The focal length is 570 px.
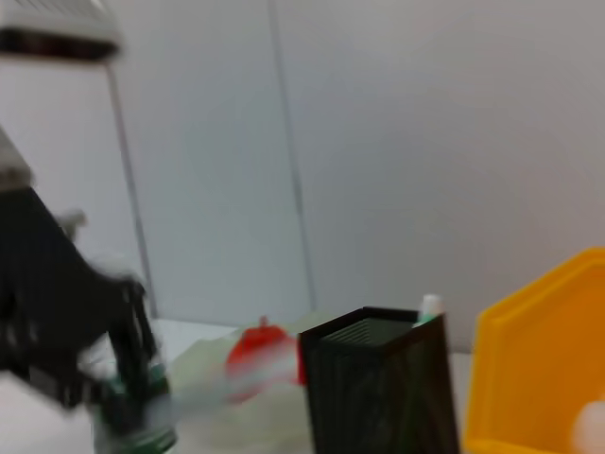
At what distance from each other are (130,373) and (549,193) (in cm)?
38.7

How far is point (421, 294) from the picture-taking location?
63.7 cm

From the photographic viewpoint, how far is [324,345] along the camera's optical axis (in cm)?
36.2

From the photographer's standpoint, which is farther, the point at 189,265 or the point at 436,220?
the point at 189,265

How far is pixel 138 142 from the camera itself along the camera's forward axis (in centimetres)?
95.4

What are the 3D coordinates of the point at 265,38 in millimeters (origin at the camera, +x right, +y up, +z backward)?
(-54, 235, -712)

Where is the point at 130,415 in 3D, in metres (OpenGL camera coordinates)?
(-0.119, -0.125, -0.386)

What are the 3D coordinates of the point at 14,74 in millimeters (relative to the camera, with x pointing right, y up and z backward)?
(-443, 232, -870)

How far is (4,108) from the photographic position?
2.829 ft

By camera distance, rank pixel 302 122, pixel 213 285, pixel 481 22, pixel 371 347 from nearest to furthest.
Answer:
1. pixel 371 347
2. pixel 481 22
3. pixel 302 122
4. pixel 213 285

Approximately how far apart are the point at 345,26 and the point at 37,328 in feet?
1.498

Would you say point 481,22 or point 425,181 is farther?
point 425,181

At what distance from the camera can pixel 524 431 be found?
1.077 ft

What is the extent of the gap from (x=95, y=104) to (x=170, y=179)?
0.189 m

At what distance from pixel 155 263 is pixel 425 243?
1.795 ft

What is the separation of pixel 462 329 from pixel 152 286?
598 mm

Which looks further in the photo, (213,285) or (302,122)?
(213,285)

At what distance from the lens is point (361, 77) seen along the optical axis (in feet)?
2.059

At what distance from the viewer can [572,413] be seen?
0.368m

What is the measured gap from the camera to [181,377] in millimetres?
547

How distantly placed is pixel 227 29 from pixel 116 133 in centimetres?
33.1

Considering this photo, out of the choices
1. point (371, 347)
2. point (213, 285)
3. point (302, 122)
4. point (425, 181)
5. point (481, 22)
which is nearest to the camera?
point (371, 347)

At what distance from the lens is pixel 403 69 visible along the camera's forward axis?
1.944ft
